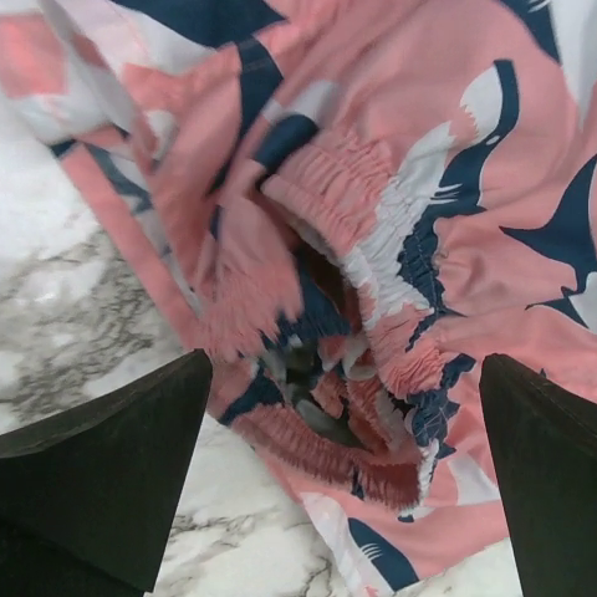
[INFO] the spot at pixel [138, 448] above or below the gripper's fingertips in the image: below
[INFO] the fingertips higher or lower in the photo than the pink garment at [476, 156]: lower
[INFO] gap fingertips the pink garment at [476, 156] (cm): 7.5
